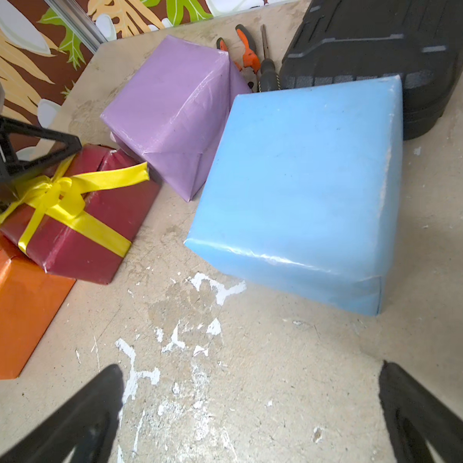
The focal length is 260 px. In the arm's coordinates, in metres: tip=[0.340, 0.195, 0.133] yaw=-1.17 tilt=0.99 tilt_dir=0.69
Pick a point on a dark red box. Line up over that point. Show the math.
Dark red box: at (67, 254)
Going straight down, the gripper lands at: (314, 375)
Offset right in the image ≈ -0.230 m
Offset up in the image ≈ 0.100 m
Image right, in the arm's axes = (cos(yaw), sin(yaw)) = (cos(-1.17), sin(-1.17)) = (0.390, -0.921)
Image up, in the arm's axes = (-sin(yaw), cos(yaw)) = (0.921, 0.390)
Move = offset right × image right + offset up × image up = -0.230 × (0.390, -0.921) + 0.100 × (0.921, 0.390) = (0.002, 0.251) m
Target = tip + move = (0.340, 0.195) + (0.002, 0.251) = (0.342, 0.446) m
Length of the move = √(0.002² + 0.251²) = 0.251 m
Lined up already (within 0.02 m)? 0.251 ≥ 0.02, so no
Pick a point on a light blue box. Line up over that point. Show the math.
Light blue box: at (294, 225)
Going straight down, the gripper lands at: (314, 375)
Offset right in the image ≈ 0.011 m, ignoring height (the point only appears left of the landing spot because of the viewpoint)
Offset up in the image ≈ 0.077 m
Image right, in the arm's axes = (cos(yaw), sin(yaw)) = (cos(-1.17), sin(-1.17)) = (0.390, -0.921)
Image up, in the arm's axes = (-sin(yaw), cos(yaw)) = (0.921, 0.390)
Move = offset right × image right + offset up × image up = 0.011 × (0.390, -0.921) + 0.077 × (0.921, 0.390) = (0.075, 0.020) m
Target = tip + move = (0.340, 0.195) + (0.075, 0.020) = (0.415, 0.215) m
Length of the move = √(0.075² + 0.020²) = 0.078 m
Lined up already (within 0.02 m)? 0.078 ≥ 0.02, so no
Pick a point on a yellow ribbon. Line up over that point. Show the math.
Yellow ribbon: at (52, 195)
Going straight down, the gripper lands at: (314, 375)
Offset right in the image ≈ -0.232 m
Offset up in the image ≈ 0.149 m
Image right, in the arm's axes = (cos(yaw), sin(yaw)) = (cos(-1.17), sin(-1.17)) = (0.390, -0.921)
Image up, in the arm's axes = (-sin(yaw), cos(yaw)) = (0.921, 0.390)
Move = offset right × image right + offset up × image up = -0.232 × (0.390, -0.921) + 0.149 × (0.921, 0.390) = (0.047, 0.272) m
Target = tip + move = (0.340, 0.195) + (0.047, 0.272) = (0.387, 0.467) m
Length of the move = √(0.047² + 0.272²) = 0.276 m
Lined up already (within 0.02 m)? 0.276 ≥ 0.02, so no
